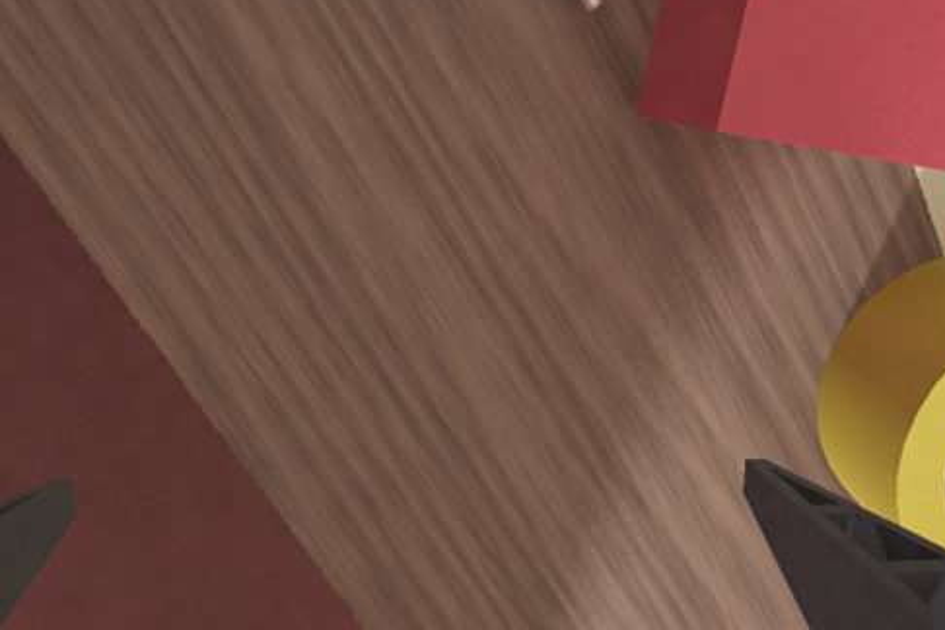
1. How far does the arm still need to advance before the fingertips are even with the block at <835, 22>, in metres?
It's 0.065 metres.
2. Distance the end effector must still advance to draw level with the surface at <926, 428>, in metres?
Around 0.093 metres to go.
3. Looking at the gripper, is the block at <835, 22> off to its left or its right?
right
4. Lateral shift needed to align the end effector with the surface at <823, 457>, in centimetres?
That's 13.0 centimetres to the right.
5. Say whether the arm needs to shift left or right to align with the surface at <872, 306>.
right
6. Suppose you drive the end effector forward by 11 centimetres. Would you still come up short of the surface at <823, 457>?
Yep
